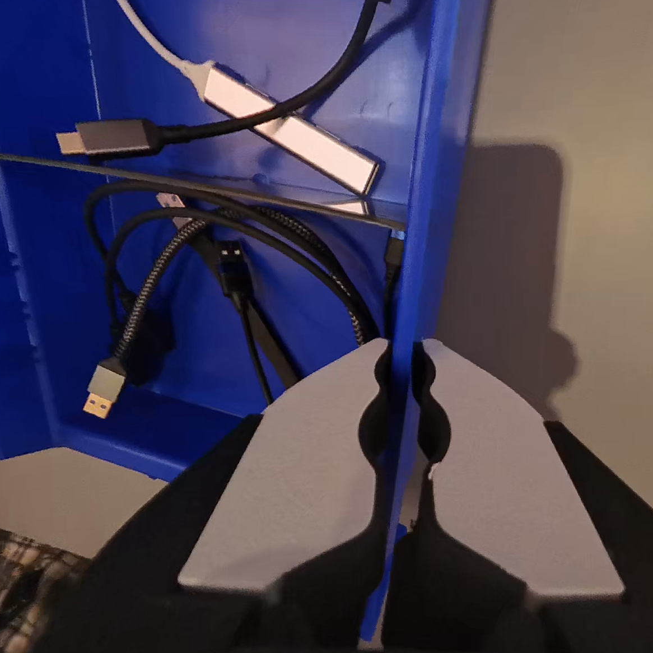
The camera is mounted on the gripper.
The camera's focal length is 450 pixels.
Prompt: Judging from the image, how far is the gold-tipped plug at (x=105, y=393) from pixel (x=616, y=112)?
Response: approximately 10 in

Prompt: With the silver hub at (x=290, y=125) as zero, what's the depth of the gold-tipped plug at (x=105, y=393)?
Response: approximately 2 in

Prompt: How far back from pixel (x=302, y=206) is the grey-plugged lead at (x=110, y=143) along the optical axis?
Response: approximately 2 in

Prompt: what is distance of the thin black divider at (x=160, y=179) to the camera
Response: approximately 8 in

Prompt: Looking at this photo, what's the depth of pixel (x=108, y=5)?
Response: approximately 9 in

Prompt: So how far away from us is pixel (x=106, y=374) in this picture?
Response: approximately 10 in

